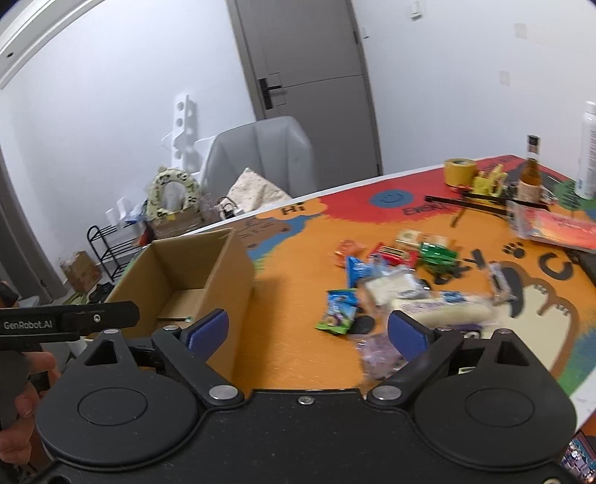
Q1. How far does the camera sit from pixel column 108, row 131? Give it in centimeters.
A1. Around 163.0cm.

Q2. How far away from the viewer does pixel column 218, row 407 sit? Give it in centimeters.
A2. Around 5.1cm.

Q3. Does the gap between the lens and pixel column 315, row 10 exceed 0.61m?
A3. Yes.

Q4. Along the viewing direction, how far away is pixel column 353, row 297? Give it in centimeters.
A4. Around 32.5cm.

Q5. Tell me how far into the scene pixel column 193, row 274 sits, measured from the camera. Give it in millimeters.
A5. Around 419mm.

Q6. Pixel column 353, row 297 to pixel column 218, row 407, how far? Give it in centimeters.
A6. Around 28.6cm.

